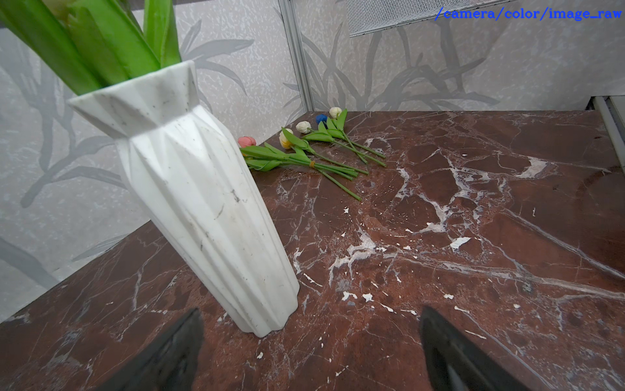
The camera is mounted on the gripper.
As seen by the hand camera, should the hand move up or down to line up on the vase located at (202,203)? Up
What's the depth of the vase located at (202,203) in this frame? 6.0 inches
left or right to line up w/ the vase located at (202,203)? Left
